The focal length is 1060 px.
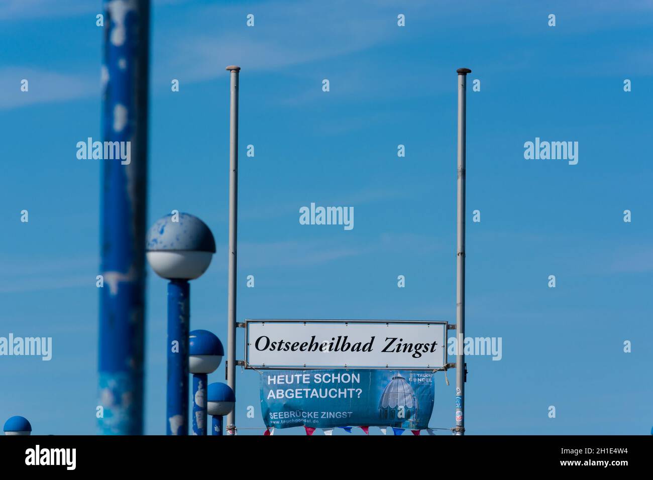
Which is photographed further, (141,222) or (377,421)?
(377,421)

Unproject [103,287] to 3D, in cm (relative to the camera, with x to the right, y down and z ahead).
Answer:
(-132, 28, 626)

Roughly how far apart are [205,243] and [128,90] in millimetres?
2956

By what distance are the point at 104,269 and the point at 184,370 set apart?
3.42m

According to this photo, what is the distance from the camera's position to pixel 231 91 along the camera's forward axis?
992 inches

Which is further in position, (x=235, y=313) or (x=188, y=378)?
(x=235, y=313)

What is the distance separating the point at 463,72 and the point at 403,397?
7757 millimetres

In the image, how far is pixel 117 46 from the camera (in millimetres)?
6219

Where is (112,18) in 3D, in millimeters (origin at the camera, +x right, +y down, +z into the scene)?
(-1255, -1299, 6219)

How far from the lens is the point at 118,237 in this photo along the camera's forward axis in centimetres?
617

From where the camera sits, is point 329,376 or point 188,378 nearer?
point 188,378

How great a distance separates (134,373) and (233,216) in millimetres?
18303

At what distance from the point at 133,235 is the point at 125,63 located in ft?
3.32

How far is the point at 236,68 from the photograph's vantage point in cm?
2505

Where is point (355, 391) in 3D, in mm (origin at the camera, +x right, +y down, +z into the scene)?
(694, 3575, 25062)

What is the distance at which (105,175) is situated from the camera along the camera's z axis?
621cm

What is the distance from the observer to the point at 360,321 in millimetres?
24984

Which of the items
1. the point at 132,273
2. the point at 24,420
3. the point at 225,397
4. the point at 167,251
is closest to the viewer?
the point at 132,273

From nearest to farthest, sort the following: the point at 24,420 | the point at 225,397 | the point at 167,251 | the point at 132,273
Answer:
the point at 132,273 < the point at 167,251 < the point at 225,397 < the point at 24,420

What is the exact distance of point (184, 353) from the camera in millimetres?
9453

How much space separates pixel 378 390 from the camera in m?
25.0

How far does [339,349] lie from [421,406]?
7.74ft

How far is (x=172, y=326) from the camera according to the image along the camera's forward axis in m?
9.31
